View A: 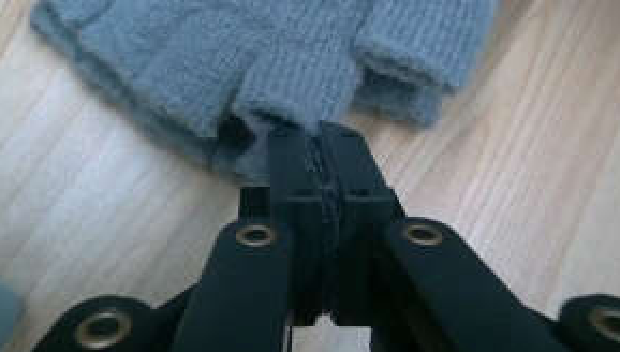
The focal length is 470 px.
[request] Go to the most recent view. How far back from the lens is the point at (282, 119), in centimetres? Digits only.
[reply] 10
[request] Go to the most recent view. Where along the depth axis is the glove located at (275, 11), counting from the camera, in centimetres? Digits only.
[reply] 13
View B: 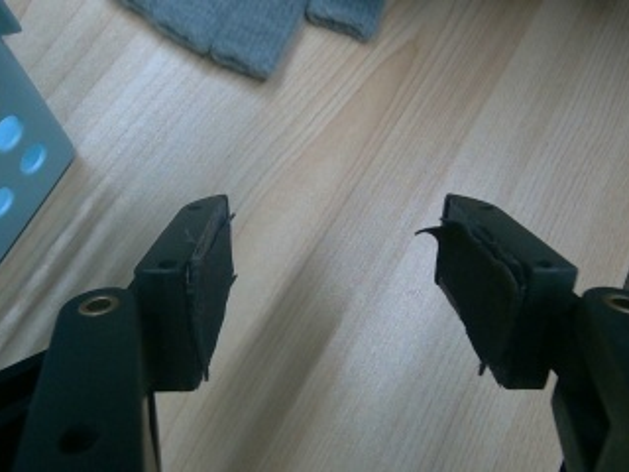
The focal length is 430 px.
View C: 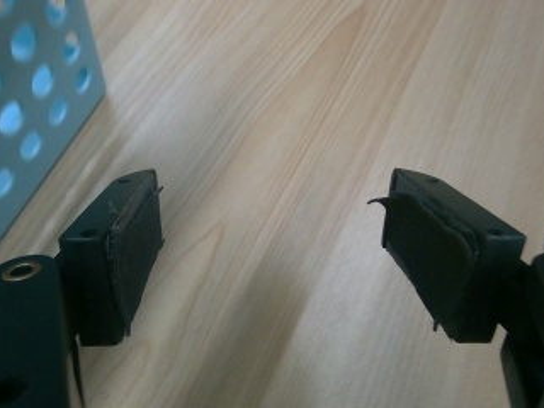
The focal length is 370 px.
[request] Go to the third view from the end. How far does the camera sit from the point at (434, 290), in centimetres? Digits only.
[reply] 6
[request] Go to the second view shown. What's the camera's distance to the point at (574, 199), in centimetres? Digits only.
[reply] 17
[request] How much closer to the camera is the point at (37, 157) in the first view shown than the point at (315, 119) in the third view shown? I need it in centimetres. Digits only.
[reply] 5
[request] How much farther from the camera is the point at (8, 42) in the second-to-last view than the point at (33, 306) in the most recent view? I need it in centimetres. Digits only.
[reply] 9
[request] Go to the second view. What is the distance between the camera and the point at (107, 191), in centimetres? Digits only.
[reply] 14
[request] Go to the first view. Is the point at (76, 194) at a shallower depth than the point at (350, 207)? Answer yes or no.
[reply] No.
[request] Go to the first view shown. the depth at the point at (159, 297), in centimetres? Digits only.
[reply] 11
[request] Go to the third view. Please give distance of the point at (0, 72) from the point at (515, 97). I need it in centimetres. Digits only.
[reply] 22
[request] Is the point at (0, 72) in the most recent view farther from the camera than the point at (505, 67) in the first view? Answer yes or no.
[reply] No.
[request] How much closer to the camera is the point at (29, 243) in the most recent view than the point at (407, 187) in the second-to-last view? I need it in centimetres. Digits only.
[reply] 4
